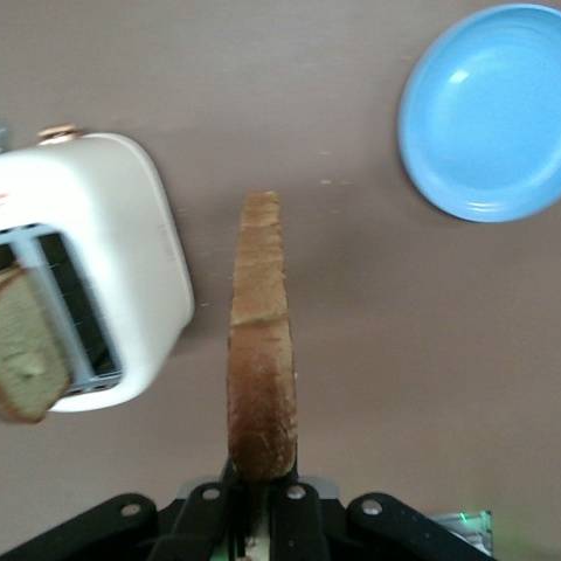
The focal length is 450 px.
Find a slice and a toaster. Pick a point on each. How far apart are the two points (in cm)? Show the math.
Slice: at (14, 361), depth: about 32.5 cm
Toaster: at (71, 207), depth: about 32.9 cm
Gap across the image: about 11.9 cm
Depth gap = 32.9 - 32.5 = 0.4 cm
Straight-line distance = sqrt(gap across the image^2 + depth gap^2) = sqrt(11.9^2 + 0.4^2) = 11.9 cm
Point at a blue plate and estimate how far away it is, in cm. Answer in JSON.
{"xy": [507, 102], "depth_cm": 44.4}
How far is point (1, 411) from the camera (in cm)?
31.0
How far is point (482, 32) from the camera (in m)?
0.415
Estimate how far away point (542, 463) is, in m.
0.622
